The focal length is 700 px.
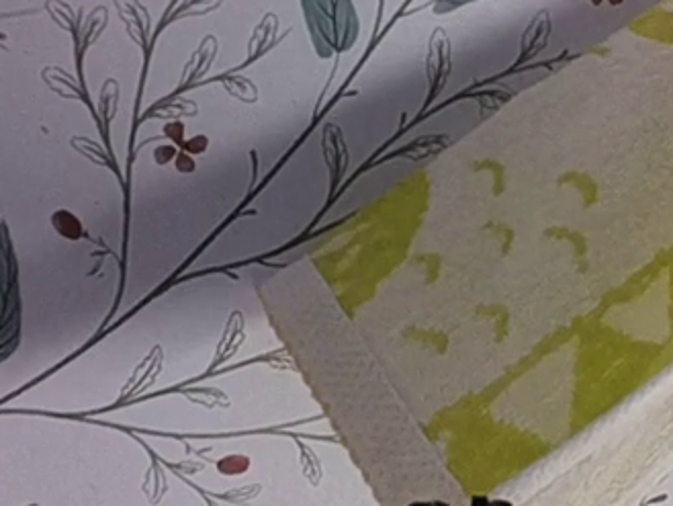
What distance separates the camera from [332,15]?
0.167m

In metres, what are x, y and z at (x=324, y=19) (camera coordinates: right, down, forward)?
(-0.004, -0.058, 0.167)

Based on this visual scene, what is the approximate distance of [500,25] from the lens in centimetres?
17.7

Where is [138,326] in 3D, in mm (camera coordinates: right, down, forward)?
(-48, 18, 165)

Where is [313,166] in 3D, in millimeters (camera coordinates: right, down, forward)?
(-6, -21, 170)

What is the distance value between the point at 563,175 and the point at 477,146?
0.076 ft

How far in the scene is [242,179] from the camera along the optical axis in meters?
0.167

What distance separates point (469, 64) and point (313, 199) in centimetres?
5.4

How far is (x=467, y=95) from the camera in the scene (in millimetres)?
177

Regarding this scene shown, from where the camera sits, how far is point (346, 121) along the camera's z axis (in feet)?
0.560

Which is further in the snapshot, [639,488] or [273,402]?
[639,488]

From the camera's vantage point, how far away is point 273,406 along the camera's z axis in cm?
17.5

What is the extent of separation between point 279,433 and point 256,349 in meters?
0.023

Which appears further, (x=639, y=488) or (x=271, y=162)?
(x=639, y=488)

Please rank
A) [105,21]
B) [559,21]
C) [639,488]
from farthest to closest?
[639,488], [559,21], [105,21]

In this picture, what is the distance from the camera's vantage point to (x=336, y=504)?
18.1cm

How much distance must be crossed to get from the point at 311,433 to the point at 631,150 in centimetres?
10.8

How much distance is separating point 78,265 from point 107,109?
0.037m

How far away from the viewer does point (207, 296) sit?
0.552 ft

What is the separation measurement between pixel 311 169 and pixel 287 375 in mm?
52

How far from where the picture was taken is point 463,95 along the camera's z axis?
17.7 centimetres

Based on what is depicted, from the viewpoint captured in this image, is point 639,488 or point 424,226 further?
point 639,488

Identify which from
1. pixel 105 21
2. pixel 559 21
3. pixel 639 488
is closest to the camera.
pixel 105 21
